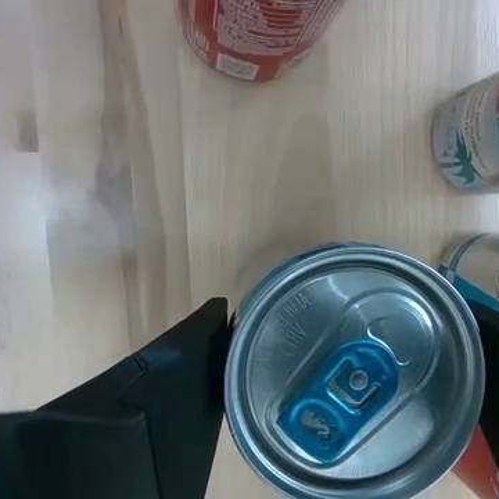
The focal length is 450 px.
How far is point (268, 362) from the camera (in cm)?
8.7
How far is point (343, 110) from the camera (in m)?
0.22
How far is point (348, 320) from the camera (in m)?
0.09
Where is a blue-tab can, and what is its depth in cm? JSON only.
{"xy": [354, 366], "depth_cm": 8.7}
